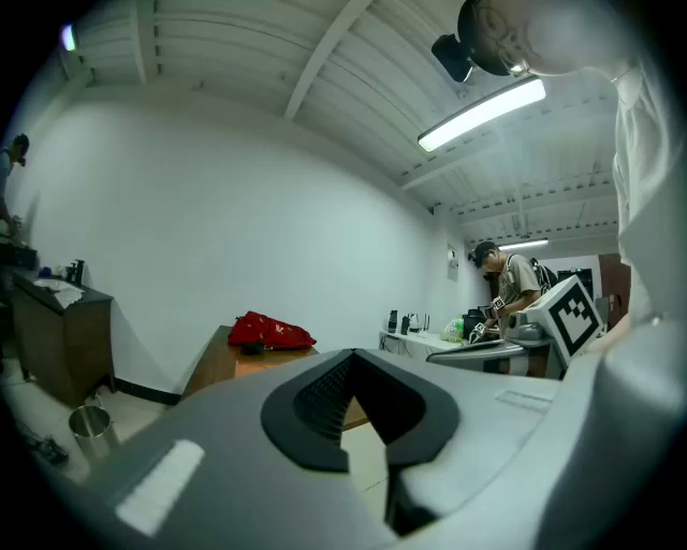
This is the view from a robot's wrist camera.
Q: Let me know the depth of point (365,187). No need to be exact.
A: Close to 1.69 metres.
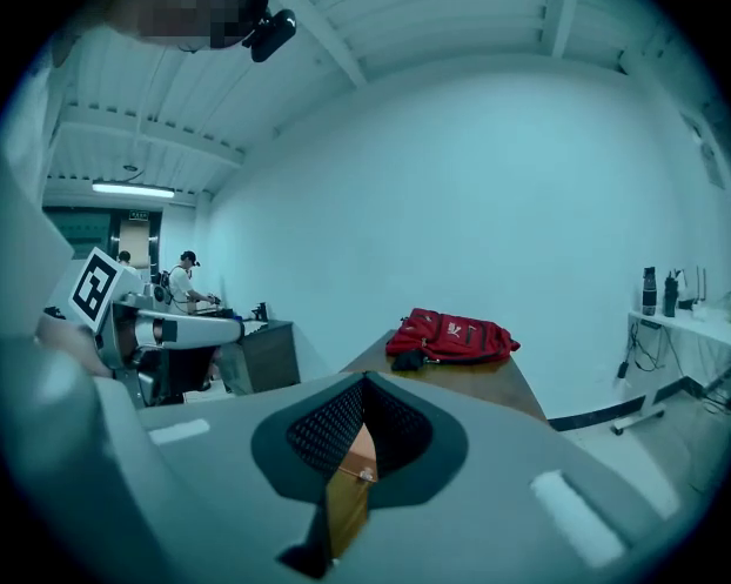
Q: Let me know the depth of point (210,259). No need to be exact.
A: Close to 2.31 metres.
